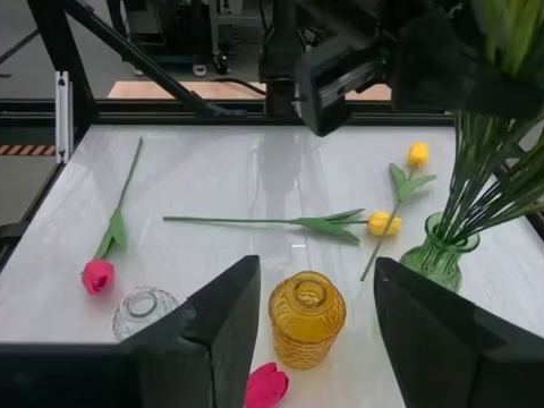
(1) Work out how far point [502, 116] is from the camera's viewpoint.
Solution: 19.2 cm
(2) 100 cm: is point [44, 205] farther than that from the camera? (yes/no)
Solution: No
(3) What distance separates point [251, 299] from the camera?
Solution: 8.5 cm
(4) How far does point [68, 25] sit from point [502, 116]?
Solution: 62.0 cm
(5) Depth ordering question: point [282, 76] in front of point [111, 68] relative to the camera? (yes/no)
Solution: Yes
